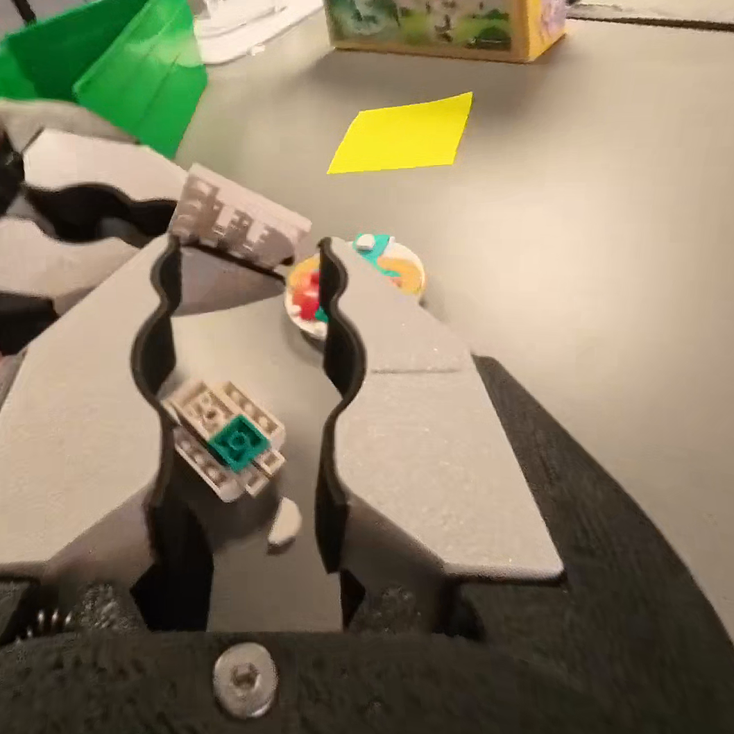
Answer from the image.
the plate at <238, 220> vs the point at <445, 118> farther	The point at <445, 118>.
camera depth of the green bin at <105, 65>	0.297 m.
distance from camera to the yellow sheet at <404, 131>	0.356 m.
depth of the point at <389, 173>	0.328 m.
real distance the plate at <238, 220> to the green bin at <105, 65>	0.255 m.
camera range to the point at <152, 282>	0.106 m.
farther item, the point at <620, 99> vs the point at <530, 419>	The point at <620, 99>.
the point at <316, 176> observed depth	0.346 m.
